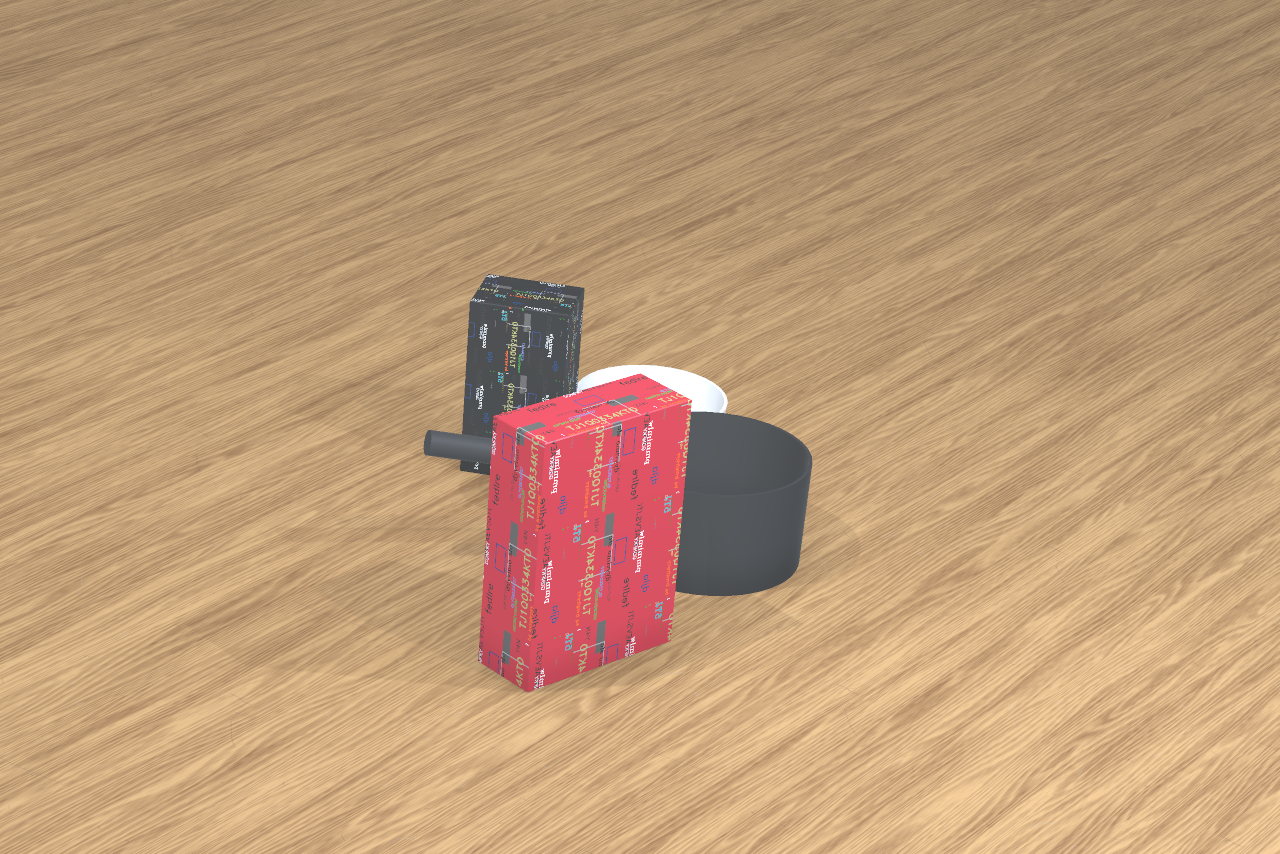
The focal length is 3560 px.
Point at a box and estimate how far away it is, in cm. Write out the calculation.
Position in the image: (583, 530)
Endpoints: (575, 674), (594, 387)
Size in the image = √((594 - 575)² + (674 - 387)²) = 288 px
Actual size ≈ 23.3 cm
Depth = focal length · actual size / size in the image = 3560 · 23.3 / 288 = 288.0 cm
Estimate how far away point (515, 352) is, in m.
3.136
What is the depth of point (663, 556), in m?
2.882
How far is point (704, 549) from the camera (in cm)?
298.8
